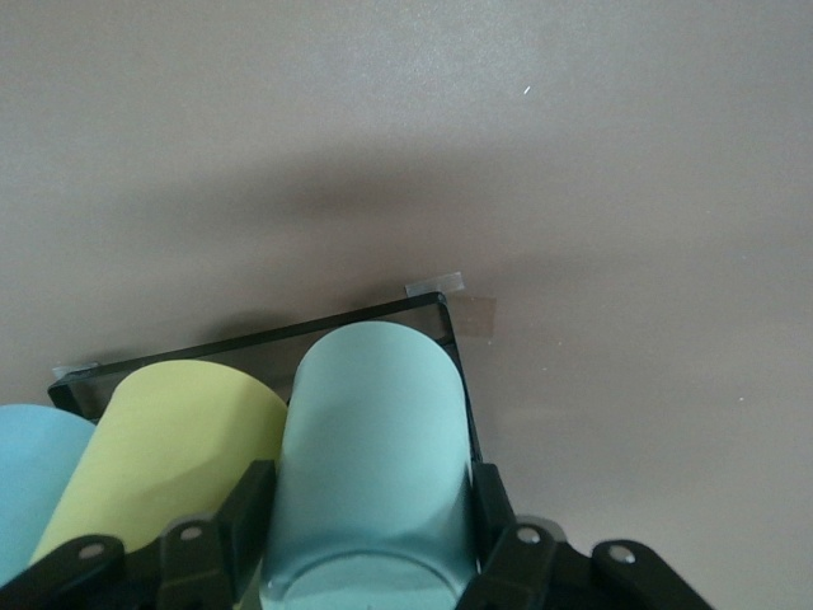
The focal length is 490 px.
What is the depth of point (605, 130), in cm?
23.4
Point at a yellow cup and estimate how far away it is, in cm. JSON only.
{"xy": [167, 439], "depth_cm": 15.1}
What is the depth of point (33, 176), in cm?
23.8
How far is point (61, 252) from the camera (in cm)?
25.2
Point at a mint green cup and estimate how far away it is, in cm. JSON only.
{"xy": [370, 421], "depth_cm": 14.2}
